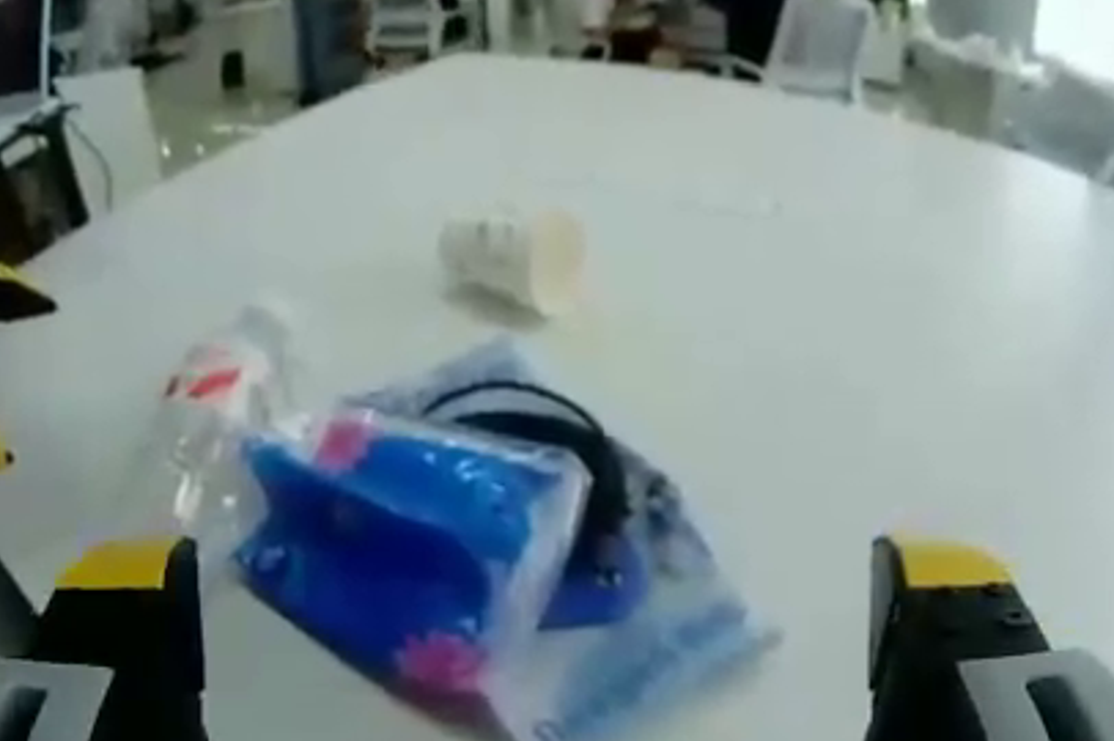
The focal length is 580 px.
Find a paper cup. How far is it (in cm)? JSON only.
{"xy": [519, 256], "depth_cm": 36.3}
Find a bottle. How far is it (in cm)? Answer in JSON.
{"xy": [201, 426], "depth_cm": 23.7}
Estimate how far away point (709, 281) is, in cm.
42.6
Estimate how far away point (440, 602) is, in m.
0.182
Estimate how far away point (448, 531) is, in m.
0.189
